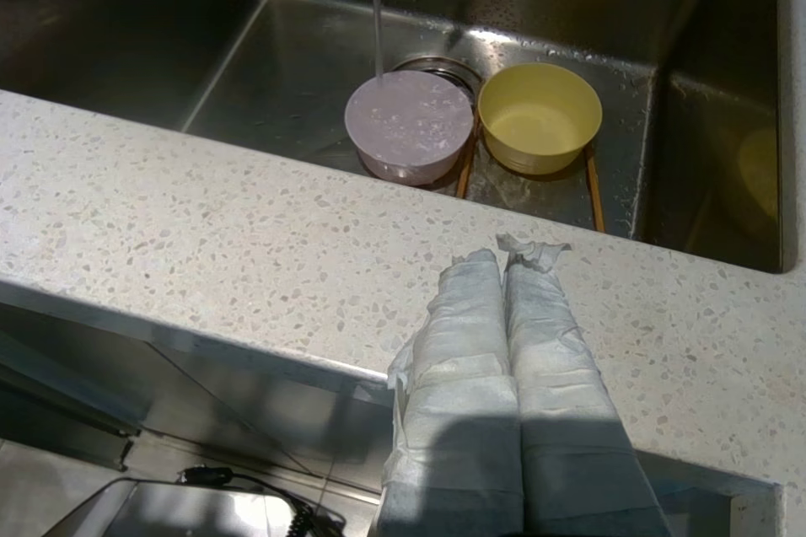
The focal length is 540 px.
width across the yellow-green bowl (centimeters) = 12
